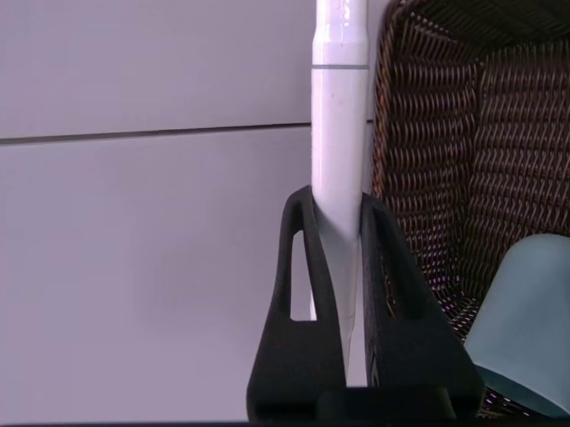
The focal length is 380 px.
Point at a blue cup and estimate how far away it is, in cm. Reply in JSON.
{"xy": [542, 320], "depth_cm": 23.1}
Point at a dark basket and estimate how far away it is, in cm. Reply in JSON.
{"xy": [423, 118], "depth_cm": 31.5}
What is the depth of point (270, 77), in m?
0.263
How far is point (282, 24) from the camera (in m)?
0.253
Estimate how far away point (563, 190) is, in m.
0.285
